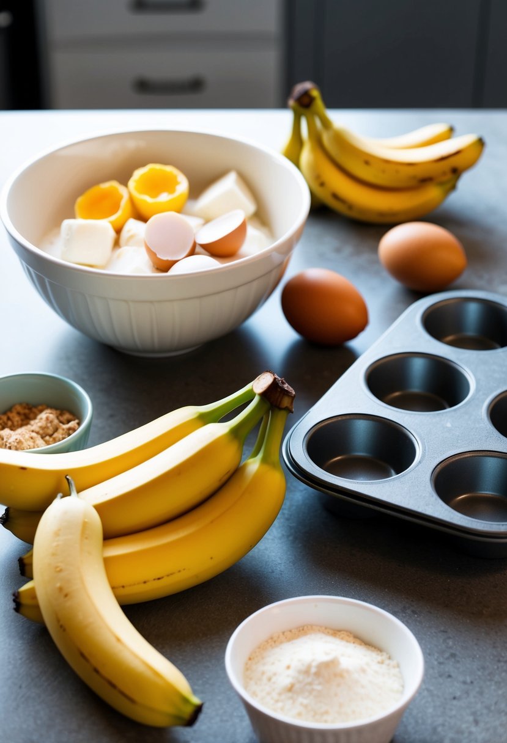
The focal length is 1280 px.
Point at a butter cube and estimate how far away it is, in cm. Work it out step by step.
Pixel: (225, 198)
Edge pixels: (193, 206), (250, 190)
Size in pixels = sqrt((250 - 193)^2 + (206 - 190)^2) = 59 px
Real size: about 4.1 cm
Distance = focal length * real size / size in pixels = 1280 * 4.1 / 59 = 88.9 cm
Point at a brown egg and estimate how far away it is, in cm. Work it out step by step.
Pixel: (422, 255)
Edge pixels: (378, 244), (465, 267)
Size in pixels = sqrt((465 - 378)^2 + (267 - 244)^2) = 90 px
Real size: about 6.4 cm
Distance = focal length * real size / size in pixels = 1280 * 6.4 / 90 = 91.0 cm
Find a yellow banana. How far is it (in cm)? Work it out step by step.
Pixel: (192, 534)
Edge pixels: (32, 619), (284, 476)
Size in pixels = sqrt((284 - 32)^2 + (619 - 476)^2) = 290 px
Real size: about 15.2 cm
Distance = focal length * real size / size in pixels = 1280 * 15.2 / 290 = 67.1 cm
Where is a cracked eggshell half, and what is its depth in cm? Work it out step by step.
Pixel: (168, 239)
Edge pixels: (164, 270), (172, 212)
Size in pixels = sqrt((172 - 164)^2 + (270 - 212)^2) = 59 px
Real size: about 3.7 cm
Distance = focal length * real size / size in pixels = 1280 * 3.7 / 59 = 80.3 cm
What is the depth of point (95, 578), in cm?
63.6
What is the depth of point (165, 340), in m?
0.81
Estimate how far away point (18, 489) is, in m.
0.67
